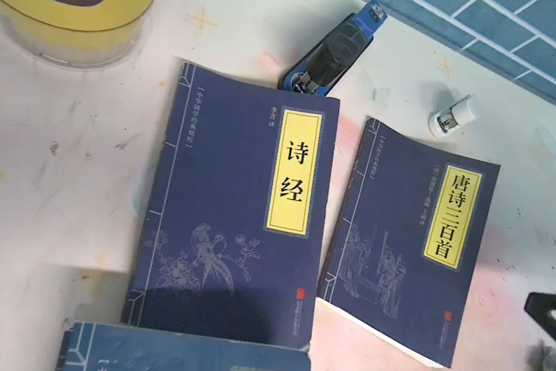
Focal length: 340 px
For someone being photographed and looking back at this camera, is the book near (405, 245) on their left or right? -> left
If the image centre were the origin and the x-axis pointed left, would the book's x value be negative or positive? -> negative
